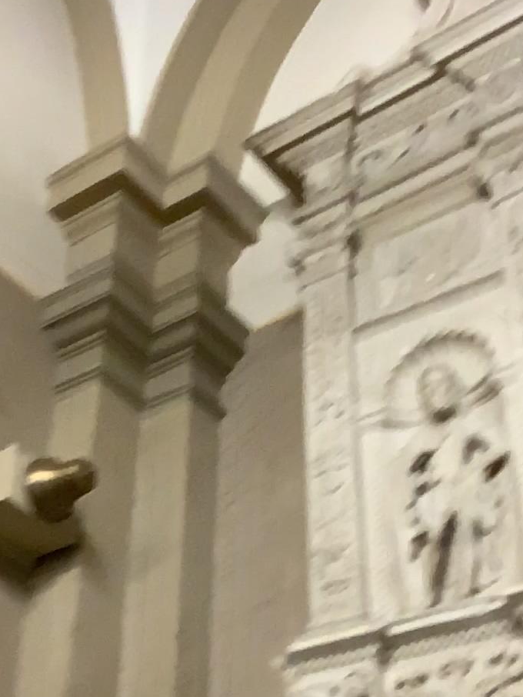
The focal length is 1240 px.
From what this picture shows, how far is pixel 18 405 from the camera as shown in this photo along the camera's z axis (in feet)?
11.4

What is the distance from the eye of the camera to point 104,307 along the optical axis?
3.80 metres

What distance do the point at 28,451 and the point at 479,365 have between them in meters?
1.25

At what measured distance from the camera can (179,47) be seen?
4.42m

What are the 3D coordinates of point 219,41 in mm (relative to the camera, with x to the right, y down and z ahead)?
(-152, -1087, 4507)

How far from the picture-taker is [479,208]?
10.8ft

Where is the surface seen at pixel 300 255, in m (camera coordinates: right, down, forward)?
(0.11, -0.27, 3.62)

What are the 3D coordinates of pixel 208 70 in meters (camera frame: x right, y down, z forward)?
(-0.19, -0.98, 4.45)

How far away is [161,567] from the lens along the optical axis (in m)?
3.30

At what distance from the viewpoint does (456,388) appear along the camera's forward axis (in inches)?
118

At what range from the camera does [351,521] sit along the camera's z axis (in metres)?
2.92

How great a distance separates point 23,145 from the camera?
13.2 ft

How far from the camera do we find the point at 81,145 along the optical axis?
4273 mm
